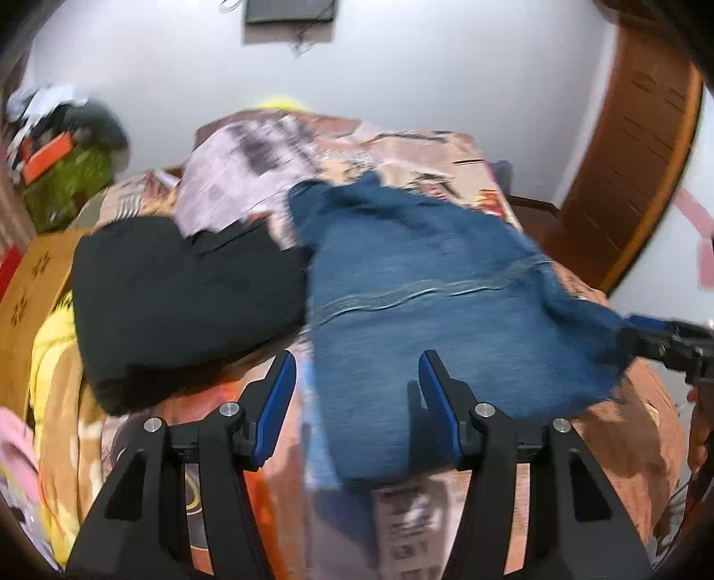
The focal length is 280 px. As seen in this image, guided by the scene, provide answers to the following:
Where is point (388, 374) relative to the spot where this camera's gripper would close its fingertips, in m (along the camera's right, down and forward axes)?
(0.017, 0.013, 0.016)

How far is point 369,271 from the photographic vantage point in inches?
8.36

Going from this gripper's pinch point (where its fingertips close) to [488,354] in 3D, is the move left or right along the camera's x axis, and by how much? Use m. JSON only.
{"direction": "right", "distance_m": 0.081}

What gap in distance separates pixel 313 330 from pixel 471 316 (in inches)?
4.36

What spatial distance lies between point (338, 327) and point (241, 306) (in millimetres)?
95

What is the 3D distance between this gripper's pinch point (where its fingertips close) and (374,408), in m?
0.03

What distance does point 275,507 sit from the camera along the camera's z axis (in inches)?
5.95

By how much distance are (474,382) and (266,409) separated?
11.2cm

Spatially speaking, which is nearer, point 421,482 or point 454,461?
point 454,461

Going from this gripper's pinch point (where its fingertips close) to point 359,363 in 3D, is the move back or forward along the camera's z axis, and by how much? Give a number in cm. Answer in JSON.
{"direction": "forward", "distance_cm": 2.4}

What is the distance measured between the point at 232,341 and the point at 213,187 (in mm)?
310

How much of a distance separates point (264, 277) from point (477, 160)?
26.51 inches

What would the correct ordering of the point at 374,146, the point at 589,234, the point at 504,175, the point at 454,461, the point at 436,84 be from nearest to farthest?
the point at 454,461
the point at 374,146
the point at 436,84
the point at 504,175
the point at 589,234

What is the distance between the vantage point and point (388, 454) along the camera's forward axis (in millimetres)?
116

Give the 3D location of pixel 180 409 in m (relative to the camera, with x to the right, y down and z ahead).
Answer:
(-0.176, 0.121, 0.211)

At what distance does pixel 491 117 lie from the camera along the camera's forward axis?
48.92 inches

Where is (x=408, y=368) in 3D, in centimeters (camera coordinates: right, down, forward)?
(2.9, 4.6, 14.8)

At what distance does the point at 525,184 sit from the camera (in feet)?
5.41

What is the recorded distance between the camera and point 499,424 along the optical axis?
6.3 centimetres

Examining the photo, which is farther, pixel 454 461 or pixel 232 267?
pixel 232 267

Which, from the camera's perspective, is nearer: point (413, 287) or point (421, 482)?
point (421, 482)

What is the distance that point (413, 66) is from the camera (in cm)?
100.3

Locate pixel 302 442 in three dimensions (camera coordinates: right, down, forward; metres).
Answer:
(-0.042, 0.120, 0.184)

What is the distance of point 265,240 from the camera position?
0.34m

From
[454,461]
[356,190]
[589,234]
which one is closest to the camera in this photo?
[454,461]

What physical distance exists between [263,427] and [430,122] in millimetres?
1568

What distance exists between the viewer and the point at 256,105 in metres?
1.04
